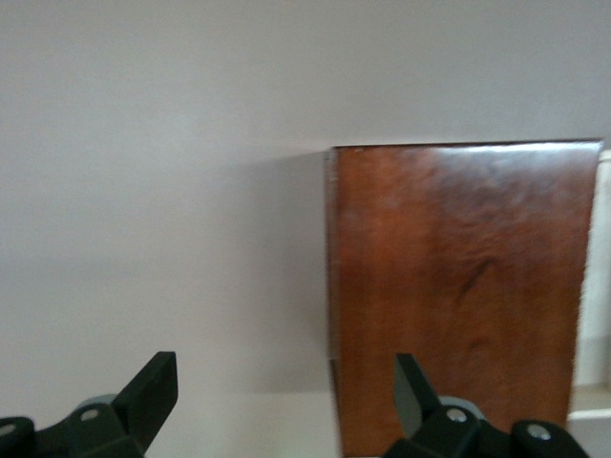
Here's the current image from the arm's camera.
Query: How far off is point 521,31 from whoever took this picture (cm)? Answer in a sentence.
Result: Looking through the camera, point 521,31 is about 52.3 centimeters away.
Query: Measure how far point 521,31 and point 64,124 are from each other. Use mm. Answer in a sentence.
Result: The actual distance between point 521,31 and point 64,124 is close to 682 millimeters.
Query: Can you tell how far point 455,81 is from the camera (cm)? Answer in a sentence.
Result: The range from the camera to point 455,81 is 53.7 centimeters.
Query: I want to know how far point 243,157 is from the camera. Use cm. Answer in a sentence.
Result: The estimated depth of point 243,157 from the camera is 55.9 centimeters.
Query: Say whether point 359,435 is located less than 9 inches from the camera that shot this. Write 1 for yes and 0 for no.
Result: 0
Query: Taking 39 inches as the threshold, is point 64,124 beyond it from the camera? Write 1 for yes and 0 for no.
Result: 0
